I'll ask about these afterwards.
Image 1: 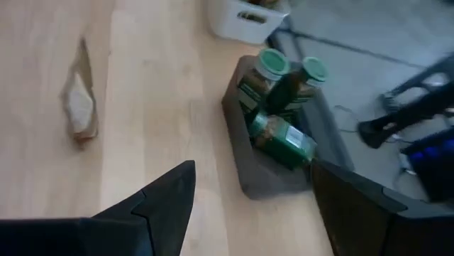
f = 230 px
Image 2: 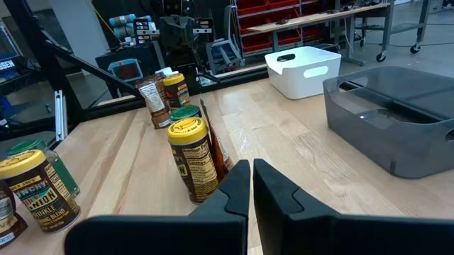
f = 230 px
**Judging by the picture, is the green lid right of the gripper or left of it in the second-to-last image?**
Right.

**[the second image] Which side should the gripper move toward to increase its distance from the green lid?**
Right.

